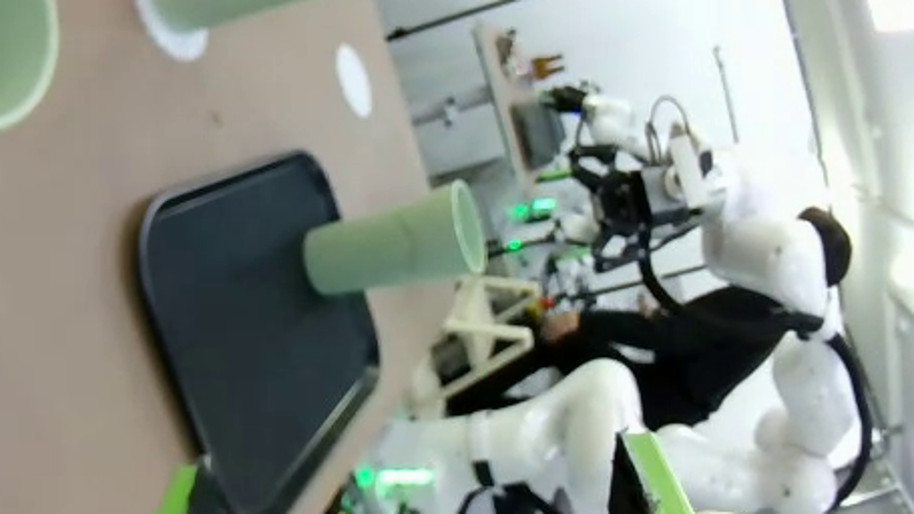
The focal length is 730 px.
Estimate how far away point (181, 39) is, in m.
0.593
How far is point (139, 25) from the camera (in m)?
0.542
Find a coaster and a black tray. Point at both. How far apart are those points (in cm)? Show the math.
Coaster: at (183, 45), depth ≈ 59.5 cm
Black tray: at (268, 358), depth ≈ 59.8 cm
Offset across the image ≈ 27.2 cm
Depth offset = 59.8 - 59.5 = 0.3 cm
Straight-line distance = sqrt(offset across the image^2 + depth offset^2) = sqrt(27.2^2 + 0.3^2) = 27.2 cm
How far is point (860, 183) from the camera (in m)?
3.489
